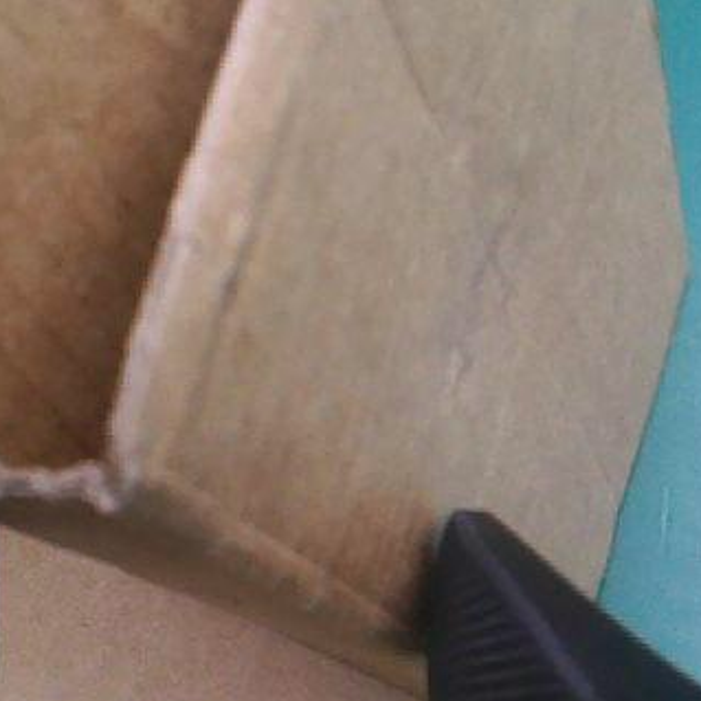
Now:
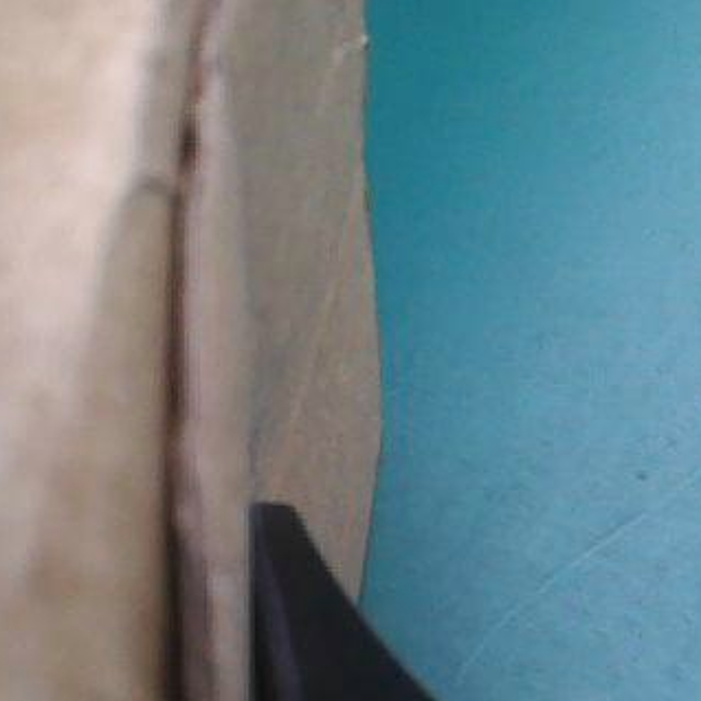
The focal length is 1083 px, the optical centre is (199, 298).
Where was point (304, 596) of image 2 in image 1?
on the gripper
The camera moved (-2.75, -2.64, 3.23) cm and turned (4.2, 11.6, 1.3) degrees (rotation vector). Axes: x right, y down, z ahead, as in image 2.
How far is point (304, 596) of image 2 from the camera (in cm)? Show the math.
In image 1: it moves with the camera, so can't triangulate
Estimated depth ≈ 9.7 cm
